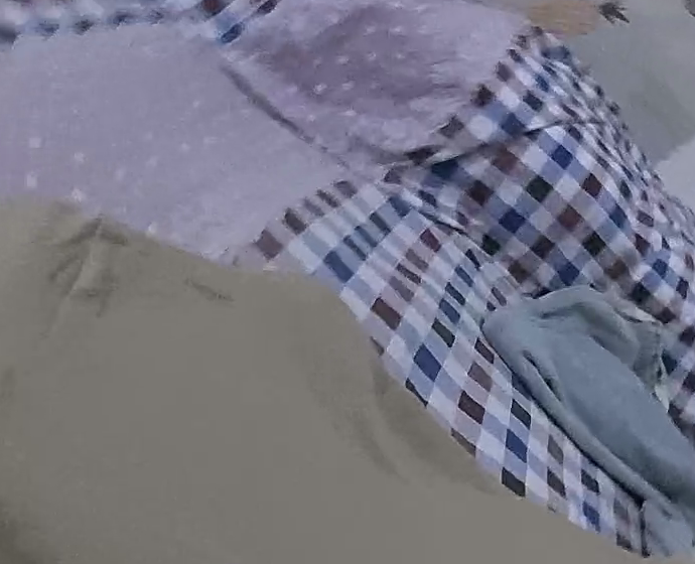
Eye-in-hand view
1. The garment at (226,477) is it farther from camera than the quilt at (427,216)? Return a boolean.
false
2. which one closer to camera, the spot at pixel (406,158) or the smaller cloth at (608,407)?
The smaller cloth at (608,407), it seems.
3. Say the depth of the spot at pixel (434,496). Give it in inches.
About 12.9 in from the camera.
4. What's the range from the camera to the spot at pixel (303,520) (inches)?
Maybe 10.1 in.
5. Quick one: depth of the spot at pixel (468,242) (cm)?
Close to 69.3 cm.
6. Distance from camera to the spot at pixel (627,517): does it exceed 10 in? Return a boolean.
true
